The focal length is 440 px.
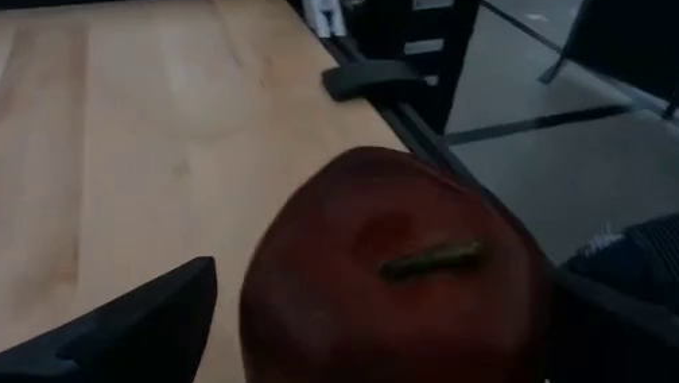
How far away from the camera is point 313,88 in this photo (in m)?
0.255

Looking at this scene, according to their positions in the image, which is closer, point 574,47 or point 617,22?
point 617,22

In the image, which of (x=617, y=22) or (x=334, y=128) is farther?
(x=617, y=22)

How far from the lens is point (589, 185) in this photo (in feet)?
5.036

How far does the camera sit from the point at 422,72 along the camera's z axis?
0.469 m

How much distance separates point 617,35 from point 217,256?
223.8cm

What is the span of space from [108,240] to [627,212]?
5.408 feet

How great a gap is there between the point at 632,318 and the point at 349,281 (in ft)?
0.157

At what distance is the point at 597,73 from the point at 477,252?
2410mm

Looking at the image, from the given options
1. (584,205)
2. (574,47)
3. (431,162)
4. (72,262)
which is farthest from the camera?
(574,47)

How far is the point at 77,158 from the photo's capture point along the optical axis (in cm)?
19.9

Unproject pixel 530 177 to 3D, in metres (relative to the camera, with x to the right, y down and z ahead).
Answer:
(0.674, -0.049, 1.553)

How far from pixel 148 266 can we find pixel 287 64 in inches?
6.52

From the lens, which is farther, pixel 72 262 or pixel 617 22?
pixel 617 22

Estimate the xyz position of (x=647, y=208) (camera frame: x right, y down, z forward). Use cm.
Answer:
(102.8, 5.7, 145.9)

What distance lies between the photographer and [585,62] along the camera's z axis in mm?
2055

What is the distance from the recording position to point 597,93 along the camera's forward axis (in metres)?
2.002

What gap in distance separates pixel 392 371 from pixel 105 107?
0.223 m

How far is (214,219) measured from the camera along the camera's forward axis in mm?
175

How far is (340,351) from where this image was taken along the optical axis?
7.1 centimetres

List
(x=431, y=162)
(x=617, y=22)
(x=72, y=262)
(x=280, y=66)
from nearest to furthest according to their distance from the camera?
(x=72, y=262)
(x=431, y=162)
(x=280, y=66)
(x=617, y=22)

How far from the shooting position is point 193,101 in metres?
0.240

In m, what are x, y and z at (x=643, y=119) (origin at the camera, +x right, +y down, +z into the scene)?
(1.301, -0.308, 1.882)
